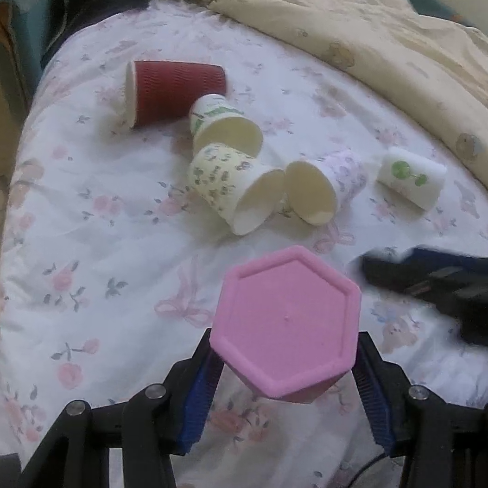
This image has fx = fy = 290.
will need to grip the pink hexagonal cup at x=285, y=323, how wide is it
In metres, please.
0.05 metres
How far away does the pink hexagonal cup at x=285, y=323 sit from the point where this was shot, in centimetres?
9 centimetres
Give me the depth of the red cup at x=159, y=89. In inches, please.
10 inches
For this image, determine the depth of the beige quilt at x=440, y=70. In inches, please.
19 inches
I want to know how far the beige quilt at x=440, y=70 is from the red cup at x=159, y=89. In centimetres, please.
62 centimetres
